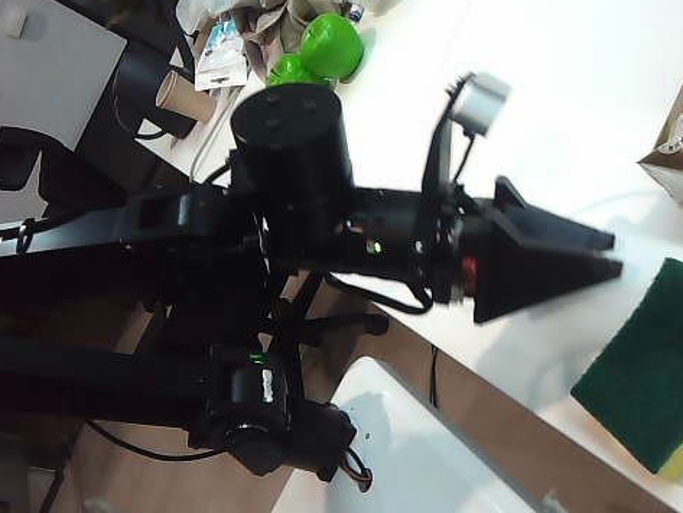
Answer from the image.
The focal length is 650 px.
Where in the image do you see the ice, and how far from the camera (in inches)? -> No ice visible.
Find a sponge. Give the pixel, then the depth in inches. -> (673, 361), 14 inches
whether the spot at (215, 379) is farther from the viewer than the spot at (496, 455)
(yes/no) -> No.
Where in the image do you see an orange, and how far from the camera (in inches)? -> Orange not found.
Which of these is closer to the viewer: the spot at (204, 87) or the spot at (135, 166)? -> The spot at (204, 87).
